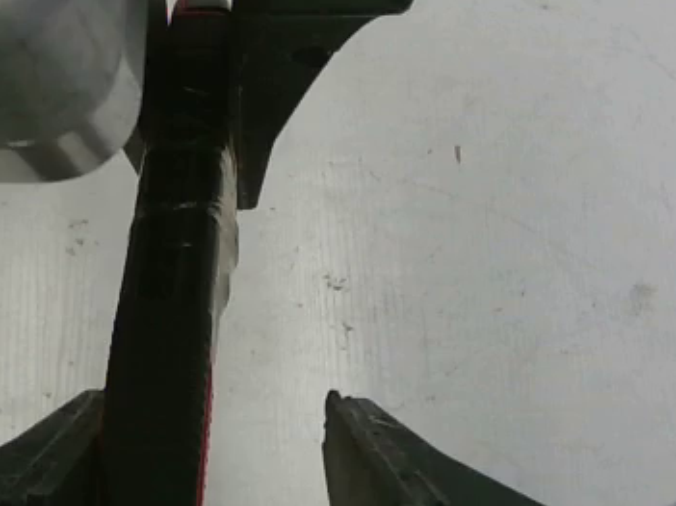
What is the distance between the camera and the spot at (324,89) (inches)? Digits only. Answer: 18.4
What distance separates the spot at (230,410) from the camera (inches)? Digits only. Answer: 16.0
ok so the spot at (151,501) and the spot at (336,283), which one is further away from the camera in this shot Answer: spot at (336,283)
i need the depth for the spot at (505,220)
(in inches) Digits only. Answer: 18.0
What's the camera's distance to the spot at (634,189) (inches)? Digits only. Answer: 18.5
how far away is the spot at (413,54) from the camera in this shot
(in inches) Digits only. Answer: 19.0
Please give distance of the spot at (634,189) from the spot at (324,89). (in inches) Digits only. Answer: 7.5
